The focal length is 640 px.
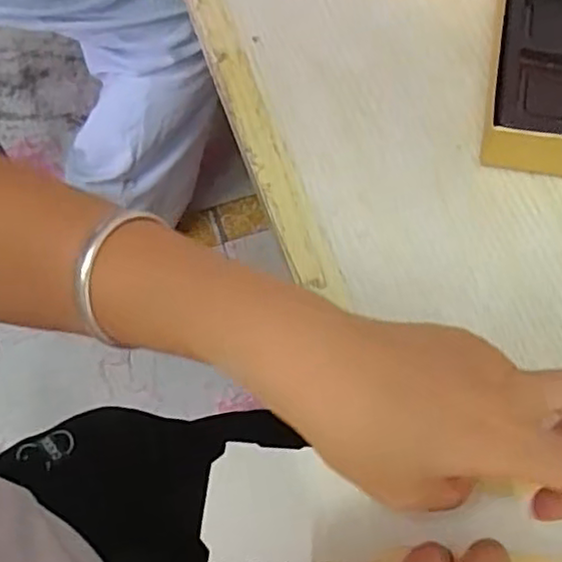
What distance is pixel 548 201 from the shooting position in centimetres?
32.6

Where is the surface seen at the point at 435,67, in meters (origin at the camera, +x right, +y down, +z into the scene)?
(0.087, -0.118, 0.362)

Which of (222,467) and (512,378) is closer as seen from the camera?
(512,378)

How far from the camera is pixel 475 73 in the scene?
0.360 meters

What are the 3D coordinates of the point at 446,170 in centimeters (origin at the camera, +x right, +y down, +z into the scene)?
(8.8, -5.8, 33.6)

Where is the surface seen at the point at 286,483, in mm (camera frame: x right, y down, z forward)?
(2, 89, 271)

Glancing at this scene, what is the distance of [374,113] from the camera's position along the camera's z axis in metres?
0.357

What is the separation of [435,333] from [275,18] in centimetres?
23.3

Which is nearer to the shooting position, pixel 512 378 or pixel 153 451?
pixel 512 378

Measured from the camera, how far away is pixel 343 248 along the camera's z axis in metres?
0.320

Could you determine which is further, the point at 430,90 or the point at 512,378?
the point at 430,90

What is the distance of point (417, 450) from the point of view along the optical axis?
0.688 feet

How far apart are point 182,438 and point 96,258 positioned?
0.298 metres

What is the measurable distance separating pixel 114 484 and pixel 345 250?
0.298 metres

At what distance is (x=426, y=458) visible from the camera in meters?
0.210

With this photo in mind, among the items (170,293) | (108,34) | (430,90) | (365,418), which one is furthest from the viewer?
(108,34)

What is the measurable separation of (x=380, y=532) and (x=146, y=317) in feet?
0.431

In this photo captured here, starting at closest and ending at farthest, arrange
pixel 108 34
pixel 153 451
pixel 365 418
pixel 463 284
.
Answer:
1. pixel 365 418
2. pixel 463 284
3. pixel 153 451
4. pixel 108 34

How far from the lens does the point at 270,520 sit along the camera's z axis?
26.5 centimetres

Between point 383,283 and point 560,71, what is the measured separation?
14.4cm

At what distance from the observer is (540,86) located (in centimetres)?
32.6

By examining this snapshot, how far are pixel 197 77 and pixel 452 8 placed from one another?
1.870ft

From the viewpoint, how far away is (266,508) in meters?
0.268
